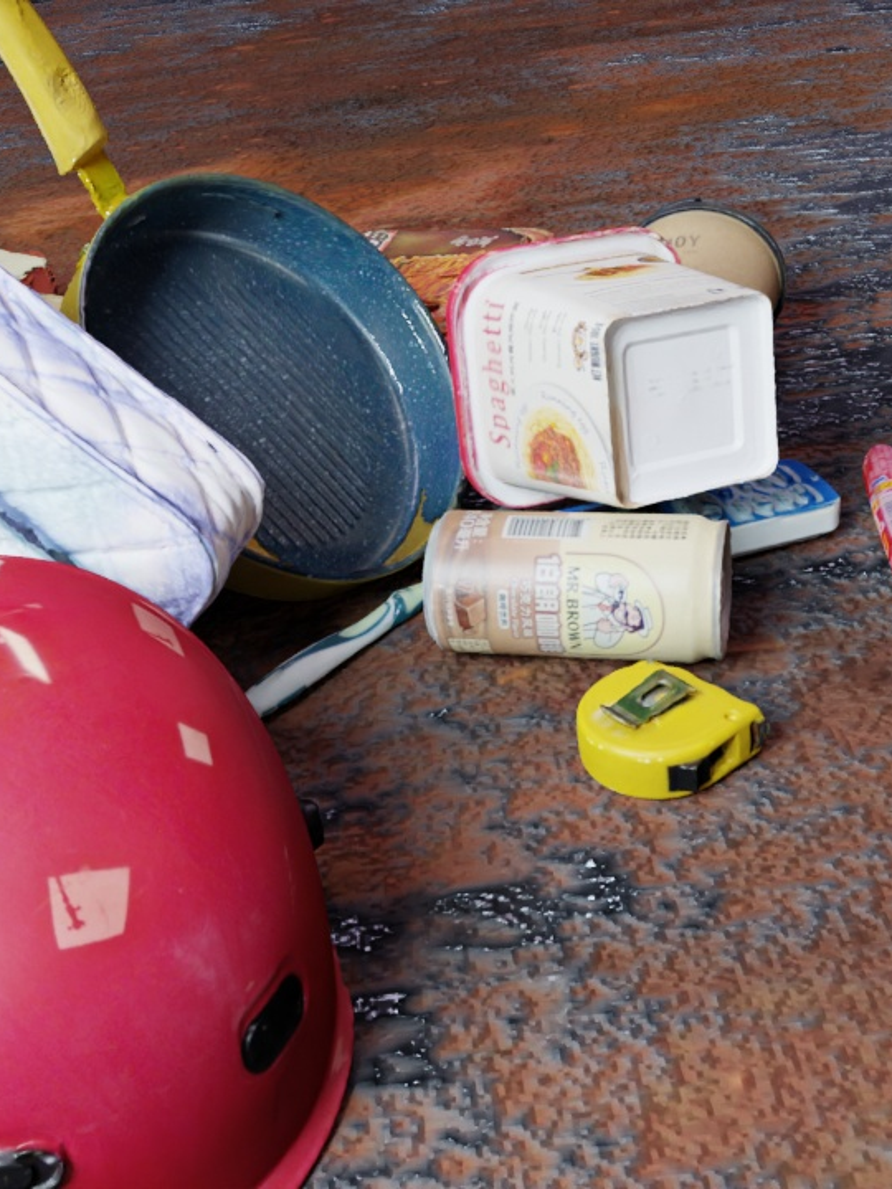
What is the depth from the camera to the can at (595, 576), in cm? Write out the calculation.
Opposite edges: (422, 578), (731, 590)
True span across the line of sight ≈ 12.3 cm
Span in the image = √((731 − 422)² + (590 − 578)²) = 309 px
Focal length ≈ 1520 px
Distance from the camera = focal length × true span ÷ span in the image = 1520 × 12.3 ÷ 309 = 60.5 cm
